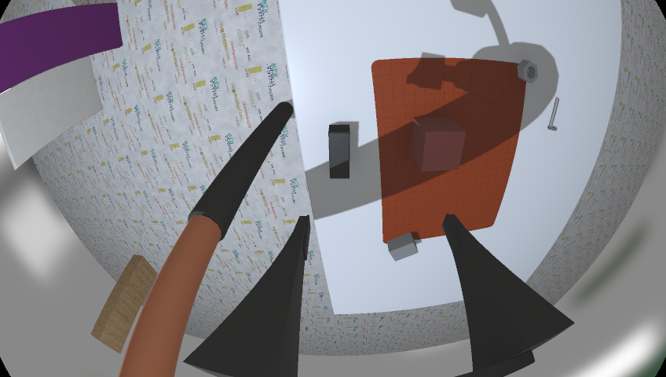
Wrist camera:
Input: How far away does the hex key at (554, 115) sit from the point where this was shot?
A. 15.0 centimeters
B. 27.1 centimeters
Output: B.
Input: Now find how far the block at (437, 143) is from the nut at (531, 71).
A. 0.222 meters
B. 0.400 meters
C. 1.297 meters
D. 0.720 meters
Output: A.
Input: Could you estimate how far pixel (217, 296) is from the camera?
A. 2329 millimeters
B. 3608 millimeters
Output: A.
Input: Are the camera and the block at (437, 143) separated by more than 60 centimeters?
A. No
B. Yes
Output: A.
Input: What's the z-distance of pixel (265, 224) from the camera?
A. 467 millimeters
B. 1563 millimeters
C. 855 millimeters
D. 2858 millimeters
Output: B.
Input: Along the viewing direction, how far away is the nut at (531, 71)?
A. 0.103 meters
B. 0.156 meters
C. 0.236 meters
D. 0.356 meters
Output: C.
